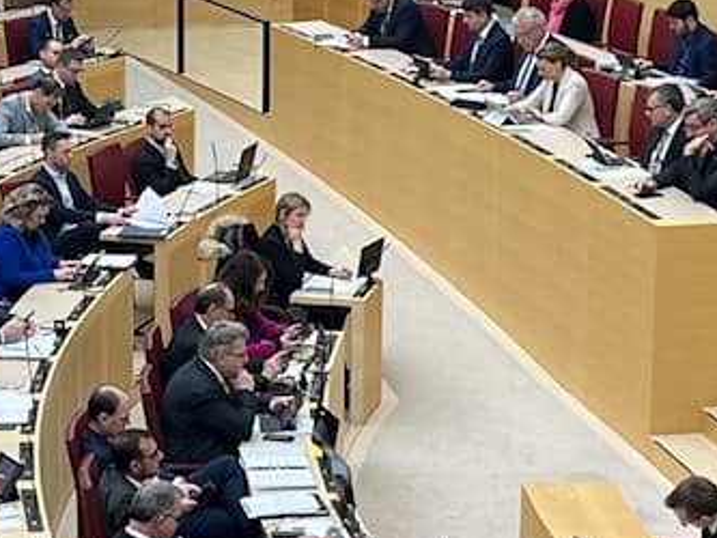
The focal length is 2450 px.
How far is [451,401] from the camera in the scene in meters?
14.5

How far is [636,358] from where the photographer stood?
45.0 ft

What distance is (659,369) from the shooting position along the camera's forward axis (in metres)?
13.5

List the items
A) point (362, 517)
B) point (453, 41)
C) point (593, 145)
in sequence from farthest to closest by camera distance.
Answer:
point (453, 41) → point (593, 145) → point (362, 517)

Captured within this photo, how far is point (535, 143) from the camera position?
15.4 meters

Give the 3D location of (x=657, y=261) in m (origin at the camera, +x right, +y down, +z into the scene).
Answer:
(1.60, -0.04, 13.45)

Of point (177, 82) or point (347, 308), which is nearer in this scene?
point (347, 308)

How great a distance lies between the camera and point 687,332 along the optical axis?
13.6 metres

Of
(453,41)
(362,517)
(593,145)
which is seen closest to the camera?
(362,517)

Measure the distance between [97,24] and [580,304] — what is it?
11.0 meters

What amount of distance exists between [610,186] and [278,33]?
6062 mm

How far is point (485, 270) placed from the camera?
15.9m

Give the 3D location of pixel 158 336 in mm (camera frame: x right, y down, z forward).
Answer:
(-1033, 351, 12674)

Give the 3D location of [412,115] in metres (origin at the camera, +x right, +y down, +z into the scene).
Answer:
(0.37, -1.06, 17.11)

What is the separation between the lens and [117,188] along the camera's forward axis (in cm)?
1618

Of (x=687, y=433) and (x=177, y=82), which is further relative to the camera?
(x=177, y=82)

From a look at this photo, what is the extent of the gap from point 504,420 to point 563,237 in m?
1.22

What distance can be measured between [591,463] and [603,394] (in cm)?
73

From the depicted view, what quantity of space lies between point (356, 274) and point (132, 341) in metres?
1.38

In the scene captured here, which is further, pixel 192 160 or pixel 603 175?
pixel 192 160

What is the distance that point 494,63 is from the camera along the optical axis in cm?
1768

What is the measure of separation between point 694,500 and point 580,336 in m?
4.74

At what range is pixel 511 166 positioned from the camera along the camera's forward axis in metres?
15.5
